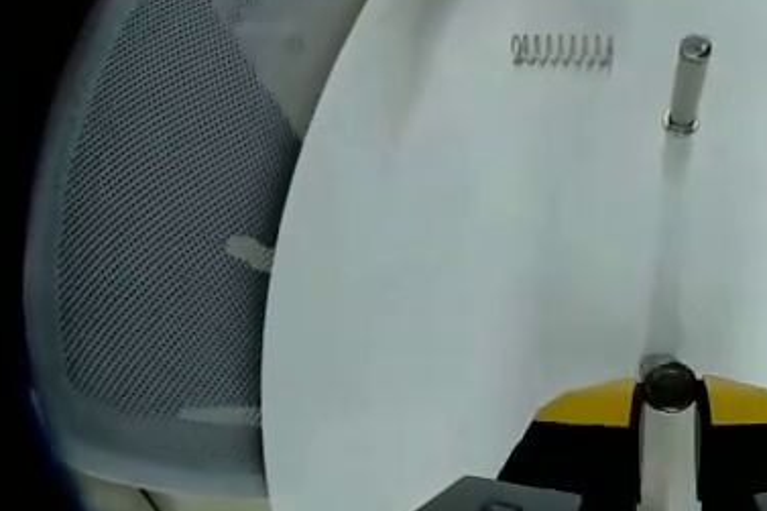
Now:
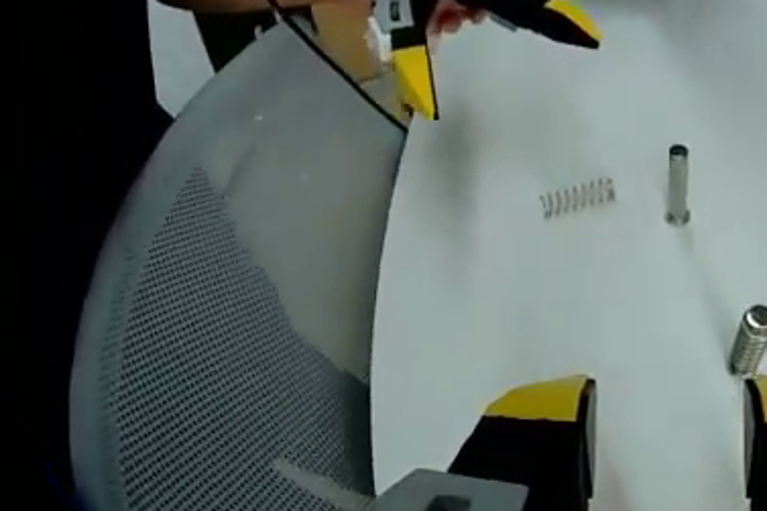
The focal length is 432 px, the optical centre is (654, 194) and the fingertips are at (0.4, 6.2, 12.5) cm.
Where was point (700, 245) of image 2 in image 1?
[694, 176]
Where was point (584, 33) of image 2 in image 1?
out of view
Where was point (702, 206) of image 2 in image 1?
[715, 117]
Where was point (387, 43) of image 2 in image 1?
out of view
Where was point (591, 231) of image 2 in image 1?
[568, 99]
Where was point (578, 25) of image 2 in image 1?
out of view
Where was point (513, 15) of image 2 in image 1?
out of view
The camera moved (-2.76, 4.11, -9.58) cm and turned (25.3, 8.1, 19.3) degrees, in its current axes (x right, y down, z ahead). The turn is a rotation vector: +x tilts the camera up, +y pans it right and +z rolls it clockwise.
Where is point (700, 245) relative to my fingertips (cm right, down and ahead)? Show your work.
Same point in image 1: (694, 176)
Lens distortion: small
With the camera's turn undone = (694, 176) rotated by (-25.3, -8.1, -19.3) degrees = (659, 370)
Parallax in y = 370 - 245 = 125 px
Pixels from centre = 370 - 194 = 176 px
Depth = (focal length × move down - pixels from centre × move ahead) / parallax = (432 × 4.11 - 176 × (-9.58)) / 125 = (1775.52 - (-1686.08)) / 125 = 3461.6 / 125 = 27.7 cm
Right of the camera = (x - centre x) × depth / focal length = (700 - 654) × 27.7 / 432 = 2.9 cm
Down from the camera = (y - centre y) × depth / focal length = (245 - 194) × 27.7 / 432 = 3.3 cm
Offset = (right, down, depth) - fingertips = (2.9, 3.3, 27.7) - (0.4, 6.2, 12.5) = (2.5, -2.9, 15.2) cm
Between the fingers? no
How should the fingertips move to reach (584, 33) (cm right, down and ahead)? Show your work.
Same point in image 1: out of view, so can't triangulate
Depth by eye ≈ 26.9 cm
Right of the camera ≈ -4.6 cm
Down from the camera ≈ -10.6 cm
Offset = (right, down, depth) - fingertips = (-4.6, -10.6, 26.9) - (0.4, 6.2, 12.5) = (-5.0, -16.8, 14.4) cm
Between the fingers? no
